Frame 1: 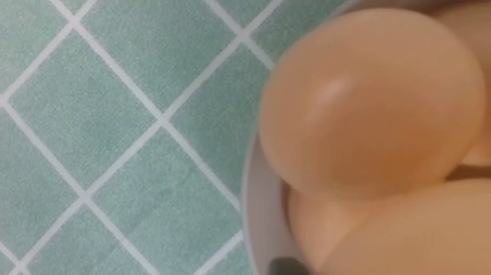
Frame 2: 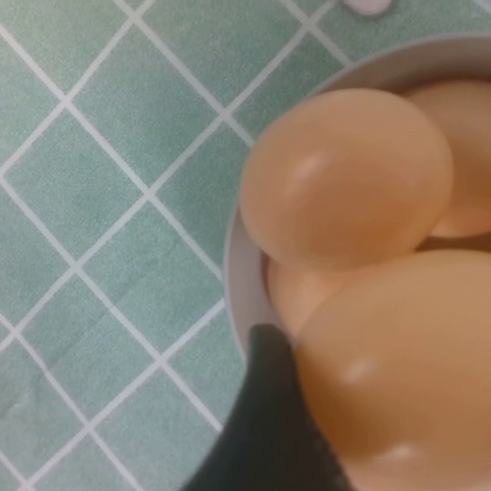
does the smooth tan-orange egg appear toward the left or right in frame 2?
Right

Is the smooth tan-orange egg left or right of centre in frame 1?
Right

